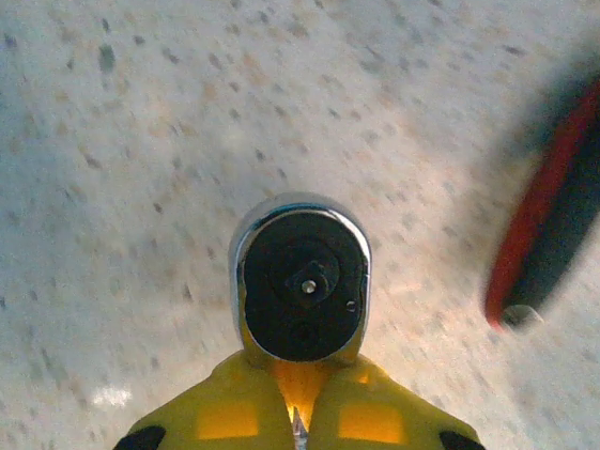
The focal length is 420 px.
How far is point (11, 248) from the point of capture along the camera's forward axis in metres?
0.095

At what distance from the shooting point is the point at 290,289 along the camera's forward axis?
8.7cm

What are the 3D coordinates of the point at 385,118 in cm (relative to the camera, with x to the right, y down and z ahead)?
(2.1, -2.6, 10.2)

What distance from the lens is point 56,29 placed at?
8.6cm

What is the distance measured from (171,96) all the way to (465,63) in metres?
0.071

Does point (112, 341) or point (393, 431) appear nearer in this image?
point (393, 431)

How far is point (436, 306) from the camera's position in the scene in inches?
4.64

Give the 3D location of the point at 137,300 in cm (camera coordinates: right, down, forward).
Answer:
(-4.1, 1.9, 10.3)

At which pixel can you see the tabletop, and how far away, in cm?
[104,136], 9.2 cm

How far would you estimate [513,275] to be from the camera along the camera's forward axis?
0.326ft

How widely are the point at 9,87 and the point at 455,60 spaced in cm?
10.1

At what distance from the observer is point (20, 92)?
87 mm

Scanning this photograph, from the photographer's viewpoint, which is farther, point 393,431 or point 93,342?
point 93,342

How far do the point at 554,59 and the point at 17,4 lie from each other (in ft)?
0.406

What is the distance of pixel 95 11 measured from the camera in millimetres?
86

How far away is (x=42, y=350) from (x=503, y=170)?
127 millimetres

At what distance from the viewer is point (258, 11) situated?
3.61 inches
